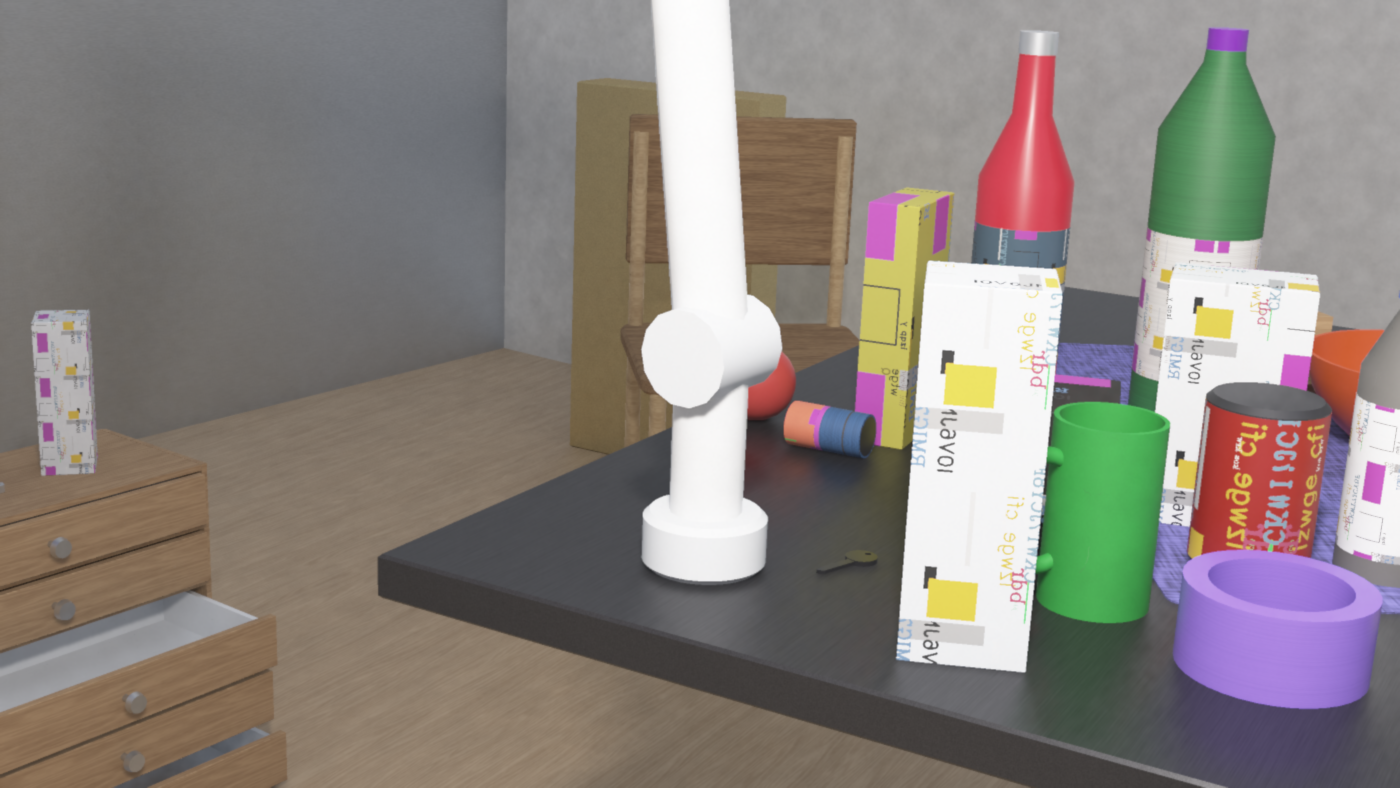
[request] Please determine how far apart the mug seen at (1102,511) and the box seen at (897,304) are. Report lengths in m.
[reply] 0.34
[request] what's the real distance the surface at (378,505) to the surface at (1101,356)
Report lengths in m.
[reply] 2.25
[request] So how far away from us is the mug seen at (1102,511) in this picture (m)?
[reply] 0.97
[request] The surface at (900,71) closer than the box seen at (897,304)?
[reply] No.
